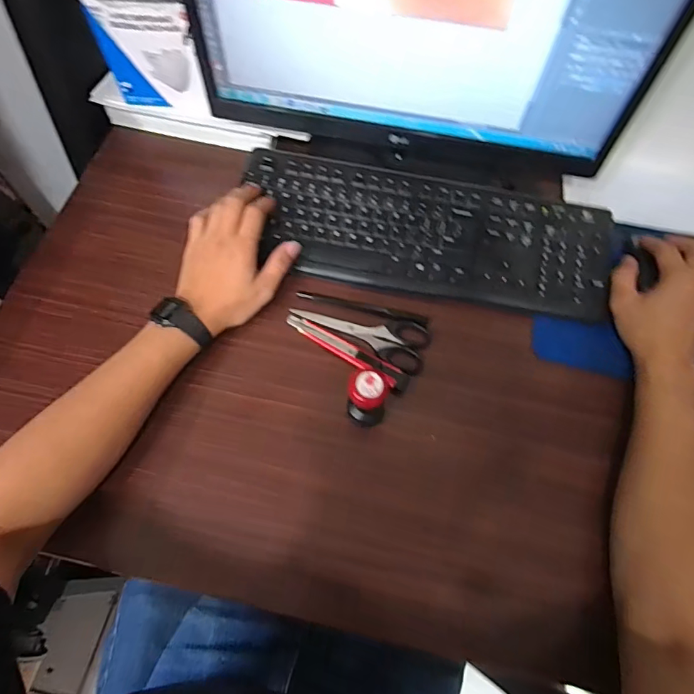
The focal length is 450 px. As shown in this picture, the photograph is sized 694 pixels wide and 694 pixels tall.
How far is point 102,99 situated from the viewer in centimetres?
60.1

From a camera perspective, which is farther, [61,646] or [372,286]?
[61,646]

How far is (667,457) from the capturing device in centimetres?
39.0

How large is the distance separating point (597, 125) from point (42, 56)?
0.642 m

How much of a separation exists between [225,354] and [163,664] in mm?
338

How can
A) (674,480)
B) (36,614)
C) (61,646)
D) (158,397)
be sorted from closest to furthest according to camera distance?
(674,480)
(158,397)
(36,614)
(61,646)

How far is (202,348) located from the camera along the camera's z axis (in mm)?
475

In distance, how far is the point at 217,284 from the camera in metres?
0.466

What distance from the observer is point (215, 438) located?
457 millimetres

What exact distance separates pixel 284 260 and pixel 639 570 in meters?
0.427

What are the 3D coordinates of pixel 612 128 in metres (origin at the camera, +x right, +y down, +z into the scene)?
(0.260, -0.214, 0.443)

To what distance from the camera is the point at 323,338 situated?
49.0 cm

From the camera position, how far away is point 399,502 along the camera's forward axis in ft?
1.498

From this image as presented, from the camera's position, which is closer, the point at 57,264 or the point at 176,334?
the point at 176,334

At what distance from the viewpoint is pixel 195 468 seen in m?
0.446

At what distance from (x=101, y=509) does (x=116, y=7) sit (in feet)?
1.634

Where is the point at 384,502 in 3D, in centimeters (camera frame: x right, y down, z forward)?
(3.9, 15.8, 46.0)

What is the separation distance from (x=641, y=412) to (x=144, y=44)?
646 mm

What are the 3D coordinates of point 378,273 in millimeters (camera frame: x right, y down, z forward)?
(35, -84, 516)

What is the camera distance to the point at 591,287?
49.9cm

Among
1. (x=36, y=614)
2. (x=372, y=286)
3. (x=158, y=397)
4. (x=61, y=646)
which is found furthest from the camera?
(x=61, y=646)

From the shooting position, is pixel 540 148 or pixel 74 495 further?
pixel 540 148

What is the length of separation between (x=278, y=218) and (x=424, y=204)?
17.3cm
